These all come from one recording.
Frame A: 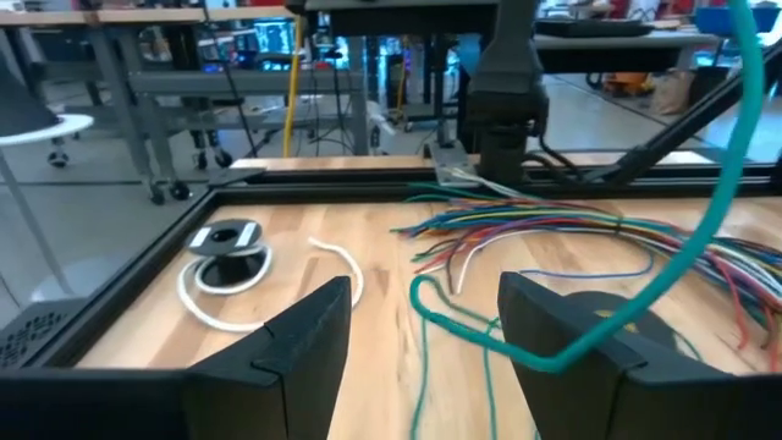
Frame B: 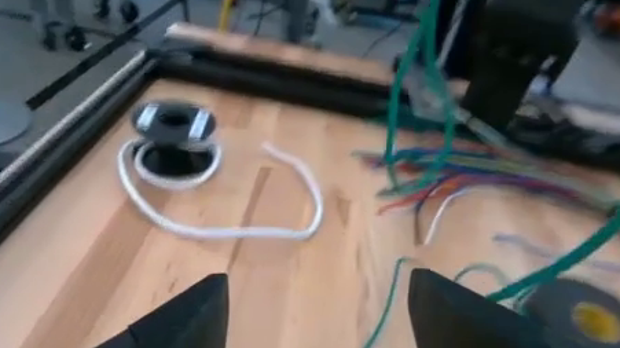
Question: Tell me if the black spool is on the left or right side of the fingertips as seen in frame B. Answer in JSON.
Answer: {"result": "left"}

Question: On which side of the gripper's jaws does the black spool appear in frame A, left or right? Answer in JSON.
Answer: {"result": "left"}

